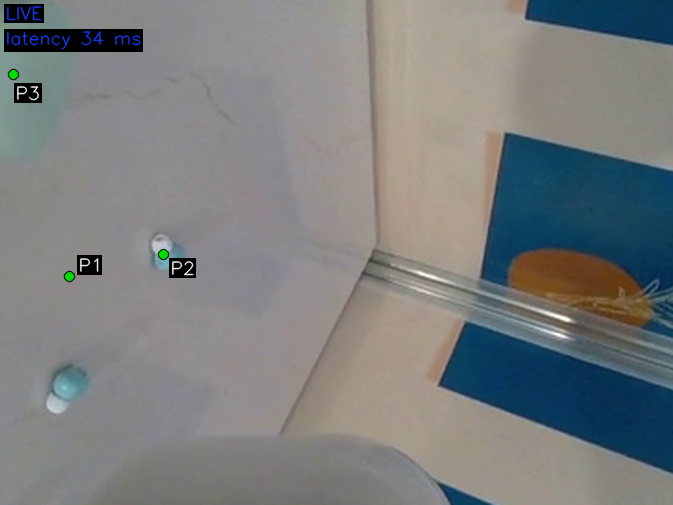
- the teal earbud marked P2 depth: 42.3 centimetres
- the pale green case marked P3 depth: 25.3 centimetres
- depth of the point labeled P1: 35.5 centimetres
